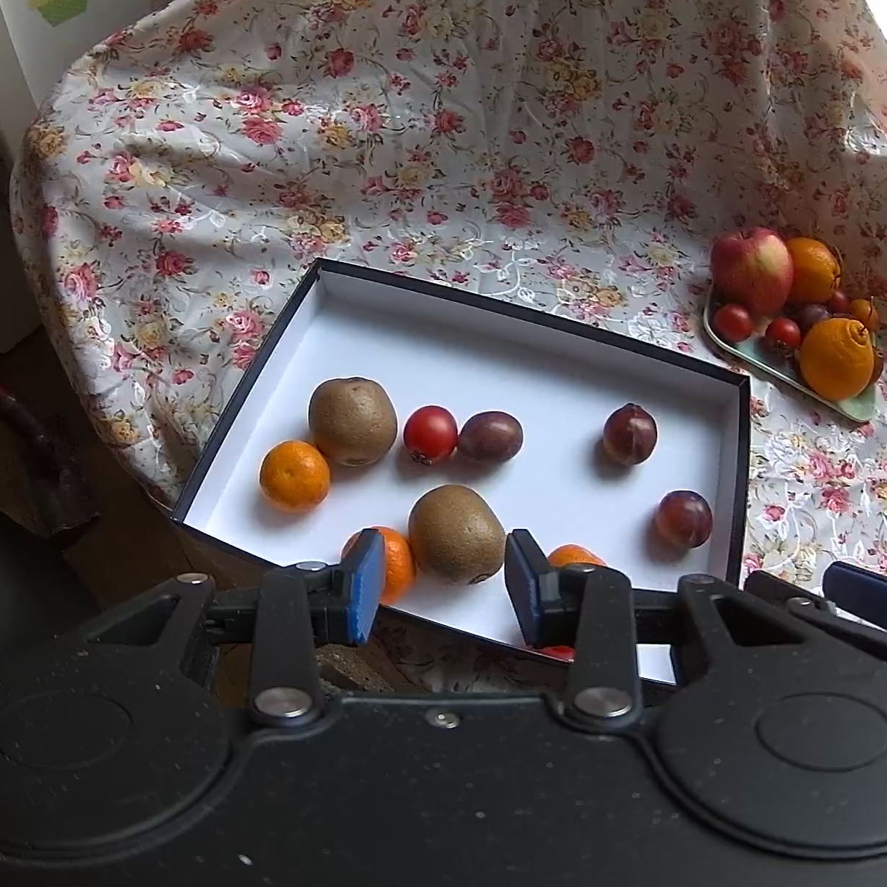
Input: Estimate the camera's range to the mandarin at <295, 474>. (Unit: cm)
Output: 30.0 cm
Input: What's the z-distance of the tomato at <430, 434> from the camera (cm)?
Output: 32.2 cm
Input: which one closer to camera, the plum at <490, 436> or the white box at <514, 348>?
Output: the plum
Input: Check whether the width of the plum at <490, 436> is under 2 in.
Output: yes
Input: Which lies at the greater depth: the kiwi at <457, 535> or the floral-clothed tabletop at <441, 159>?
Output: the floral-clothed tabletop
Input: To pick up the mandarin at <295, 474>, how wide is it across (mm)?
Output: 42 mm
